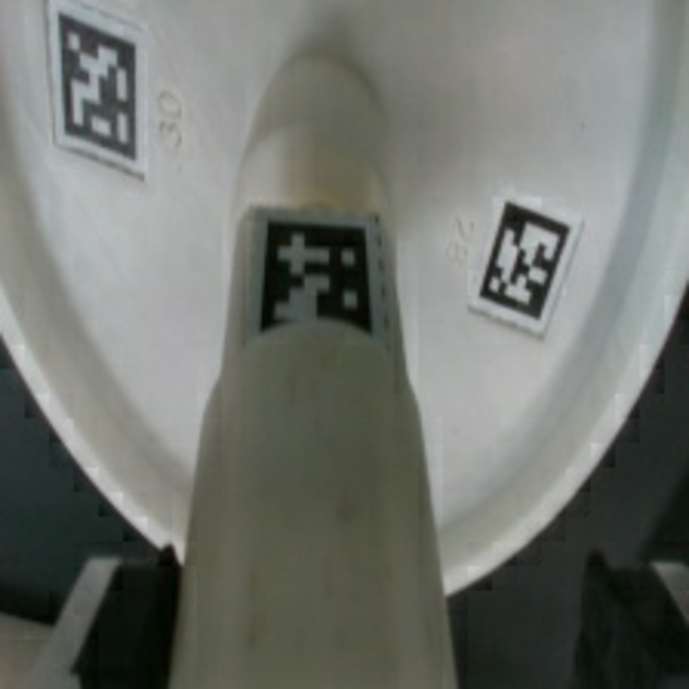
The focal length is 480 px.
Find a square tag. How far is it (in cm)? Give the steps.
Location: (96, 59)
Endpoints: (54, 88), (143, 86)
Apparent span = sqrt((143 - 54)^2 + (88 - 86)^2) = 89 px
Physical span ≈ 2.5 cm
Distance from the camera = focal length * physical span / apparent span = 480 * 2.5 / 89 = 13.5 cm
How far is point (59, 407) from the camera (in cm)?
16.0
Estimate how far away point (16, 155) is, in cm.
14.1
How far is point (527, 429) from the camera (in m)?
0.166
